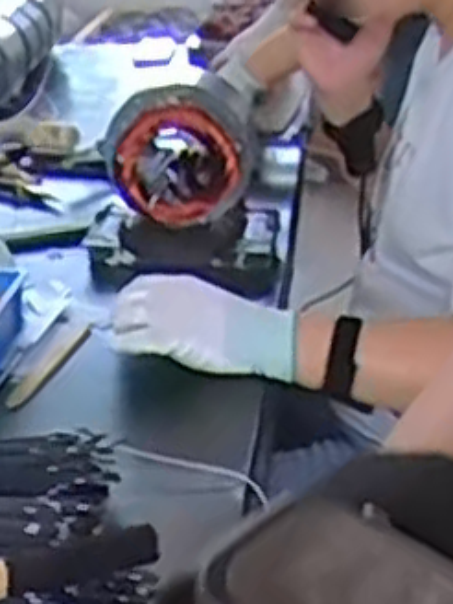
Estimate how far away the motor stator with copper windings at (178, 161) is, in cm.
119.6
